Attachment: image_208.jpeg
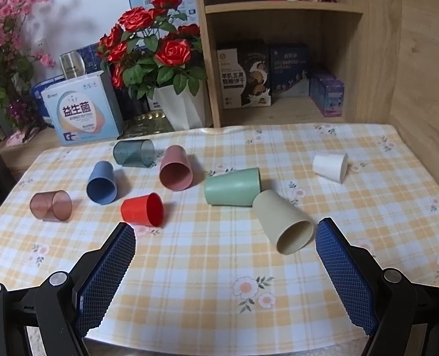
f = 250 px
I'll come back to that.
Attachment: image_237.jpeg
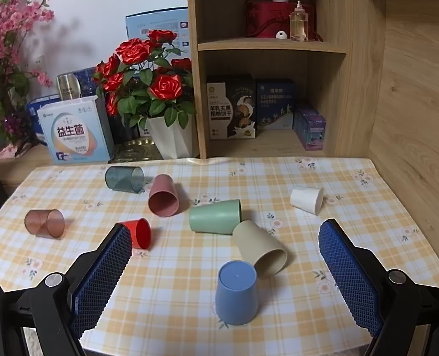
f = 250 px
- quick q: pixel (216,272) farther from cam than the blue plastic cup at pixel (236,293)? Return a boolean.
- True
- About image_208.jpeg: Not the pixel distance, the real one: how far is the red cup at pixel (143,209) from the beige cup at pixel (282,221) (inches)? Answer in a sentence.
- The distance separating the red cup at pixel (143,209) and the beige cup at pixel (282,221) is roughly 10in.
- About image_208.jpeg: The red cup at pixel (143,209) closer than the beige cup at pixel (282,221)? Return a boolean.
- False
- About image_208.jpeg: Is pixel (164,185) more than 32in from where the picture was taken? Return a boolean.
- False
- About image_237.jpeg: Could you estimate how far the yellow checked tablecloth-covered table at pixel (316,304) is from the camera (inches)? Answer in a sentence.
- From where the picture was taken, the yellow checked tablecloth-covered table at pixel (316,304) is about 15in away.
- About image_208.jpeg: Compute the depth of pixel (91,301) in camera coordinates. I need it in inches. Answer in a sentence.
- Pixel (91,301) lies at roughly 3in from the camera.
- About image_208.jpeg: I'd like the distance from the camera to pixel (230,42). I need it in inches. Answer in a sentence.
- Relative to the camera, pixel (230,42) sits at a depth of 33in.
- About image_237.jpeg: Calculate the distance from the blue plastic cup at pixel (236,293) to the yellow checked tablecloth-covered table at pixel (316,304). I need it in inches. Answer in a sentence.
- A string stretched from the blue plastic cup at pixel (236,293) to the yellow checked tablecloth-covered table at pixel (316,304) would measure 7in.
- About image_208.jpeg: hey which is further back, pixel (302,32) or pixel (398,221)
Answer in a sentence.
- Looking at pixel (302,32) and pixel (398,221), the one further back is pixel (302,32).
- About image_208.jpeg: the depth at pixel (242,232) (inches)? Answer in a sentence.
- The camera sees pixel (242,232) at a depth of 18in.
